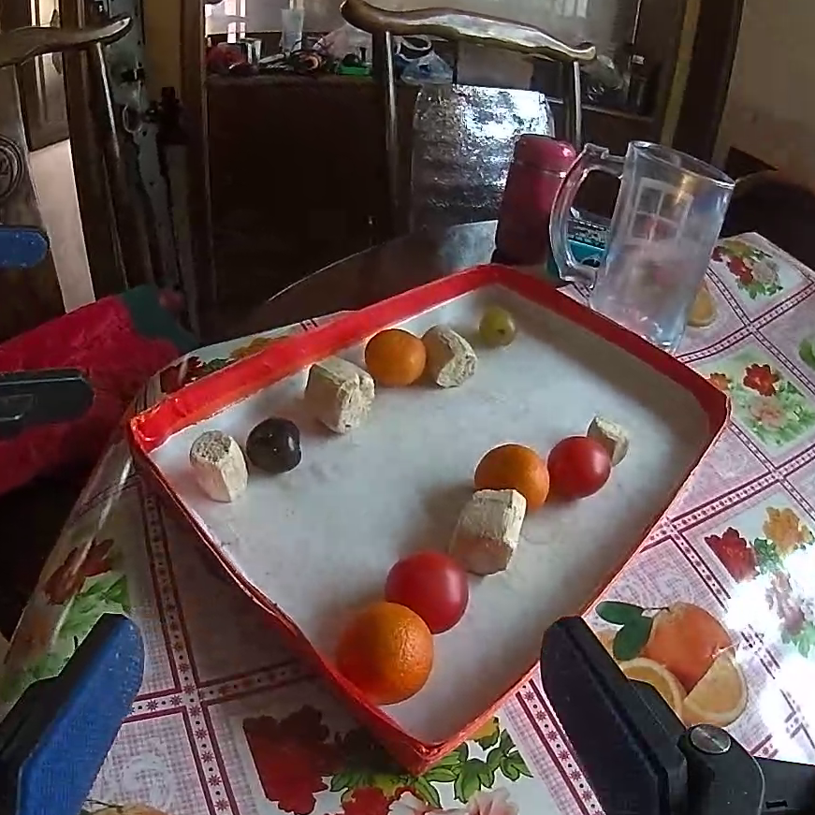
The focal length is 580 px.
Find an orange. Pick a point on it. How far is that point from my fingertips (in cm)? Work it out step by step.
Where the fingertips would meet: at (342, 623), depth ≈ 12.9 cm
Orange: at (383, 654), depth ≈ 18.2 cm
Forward = object depth - fingertip depth = 18.2 - 12.9 = 5.3 cm
Right of the fingertips ≈ 1.4 cm
Down from the fingertips ≈ 2.6 cm
Distance = √(forward² + right² + down²) = √(5.3² + 1.4² + 2.6²) = 6.1 cm
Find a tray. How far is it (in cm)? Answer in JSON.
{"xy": [311, 540], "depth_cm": 25.3}
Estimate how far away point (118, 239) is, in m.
0.773
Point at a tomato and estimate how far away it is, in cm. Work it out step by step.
Pixel: (425, 582)
Edges: (396, 564), (465, 611)
Span in the image = √((465 - 396)² + (611 - 564)²) = 83 px
True span ≈ 3.2 cm
Depth = focal length · true span / span in the image = 580 · 3.2 / 83 = 22.4 cm
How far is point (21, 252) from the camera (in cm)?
19.5
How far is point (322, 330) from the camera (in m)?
0.324
